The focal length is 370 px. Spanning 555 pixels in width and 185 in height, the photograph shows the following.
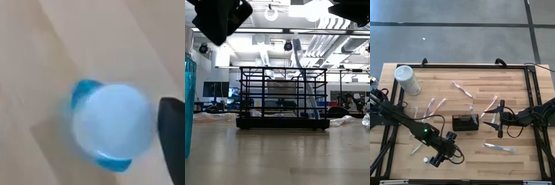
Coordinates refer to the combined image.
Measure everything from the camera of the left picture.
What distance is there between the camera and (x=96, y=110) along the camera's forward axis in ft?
0.403

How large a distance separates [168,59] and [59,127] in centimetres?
7.5

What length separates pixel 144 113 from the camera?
125mm

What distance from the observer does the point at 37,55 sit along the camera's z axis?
0.207 meters

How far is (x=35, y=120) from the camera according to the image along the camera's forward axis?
202 mm

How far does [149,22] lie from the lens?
22.3 cm

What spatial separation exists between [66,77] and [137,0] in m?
0.064

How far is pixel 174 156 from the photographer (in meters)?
0.102

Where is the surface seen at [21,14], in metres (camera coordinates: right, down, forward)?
(-0.041, -0.045, 0.208)

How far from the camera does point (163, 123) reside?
0.355 ft

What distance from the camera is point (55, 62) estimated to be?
0.683 ft

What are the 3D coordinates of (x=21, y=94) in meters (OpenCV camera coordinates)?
(-0.040, 0.001, 0.202)

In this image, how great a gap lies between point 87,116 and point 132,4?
0.119m

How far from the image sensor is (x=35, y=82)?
204 mm

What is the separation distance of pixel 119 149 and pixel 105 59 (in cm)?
9.8

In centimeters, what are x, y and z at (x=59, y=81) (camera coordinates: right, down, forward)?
(-1.9, -0.6, 20.7)
